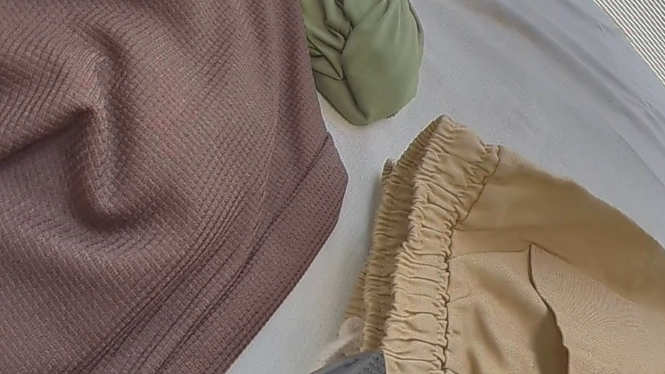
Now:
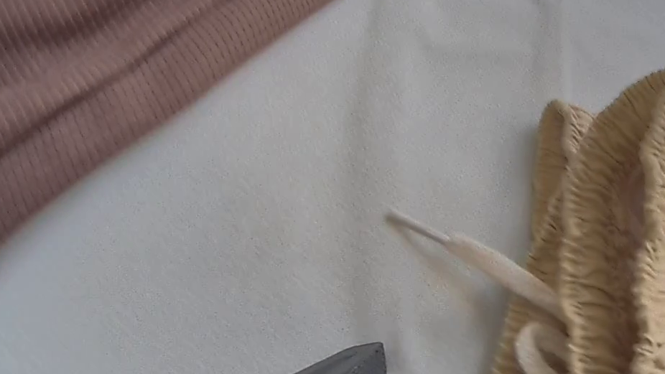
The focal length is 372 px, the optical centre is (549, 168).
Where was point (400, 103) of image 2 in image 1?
out of view
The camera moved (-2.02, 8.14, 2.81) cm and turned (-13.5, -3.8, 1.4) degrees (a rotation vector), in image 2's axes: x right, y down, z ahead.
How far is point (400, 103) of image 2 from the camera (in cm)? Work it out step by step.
Match in image 1: out of view, so can't triangulate
Estimated depth ~ 12.4 cm
